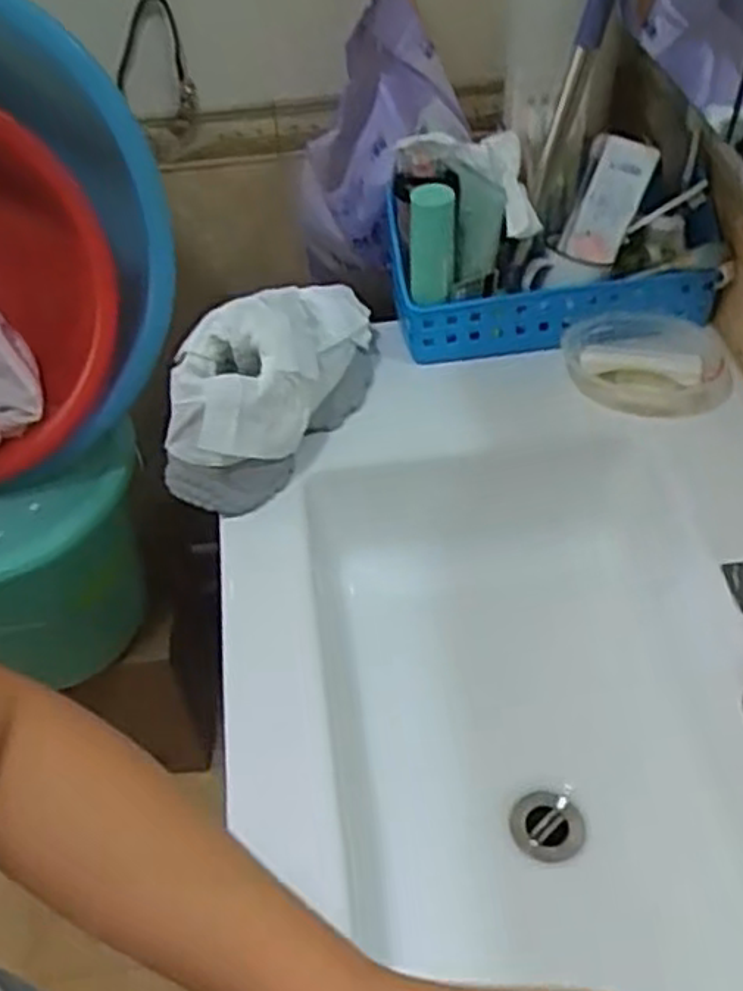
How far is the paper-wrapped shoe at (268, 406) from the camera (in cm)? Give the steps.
Opposite edges: (350, 288), (165, 486)
Real span across the view ~ 24.4 cm
Apparent span = sqrt((350 - 165)**2 + (486 - 288)**2) = 271 px
Focal length ~ 950 px
Depth = focal length * real span / apparent span = 950 * 24.4 / 271 = 85.5 cm
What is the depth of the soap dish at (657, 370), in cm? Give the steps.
Opposite edges: (566, 364), (730, 365)
Real span across the view ~ 16.2 cm
Apparent span = sqrt((730 - 566)**2 + (365 - 364)**2) = 164 px
Depth = focal length * real span / apparent span = 950 * 16.2 / 164 = 93.8 cm
